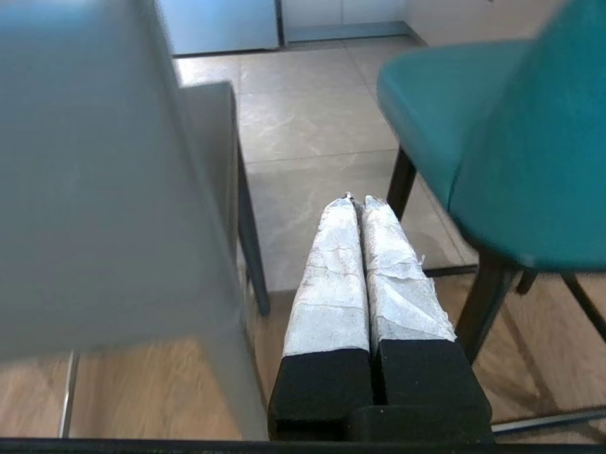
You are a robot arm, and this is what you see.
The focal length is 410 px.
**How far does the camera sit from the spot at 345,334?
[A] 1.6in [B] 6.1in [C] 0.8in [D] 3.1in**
D

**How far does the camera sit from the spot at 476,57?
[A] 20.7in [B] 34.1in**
A

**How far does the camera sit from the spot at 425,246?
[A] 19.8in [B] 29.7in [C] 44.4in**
C

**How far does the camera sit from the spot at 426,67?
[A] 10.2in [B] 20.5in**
B

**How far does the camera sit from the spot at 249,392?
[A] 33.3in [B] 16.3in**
B

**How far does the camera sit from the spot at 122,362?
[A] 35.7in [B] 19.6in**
A

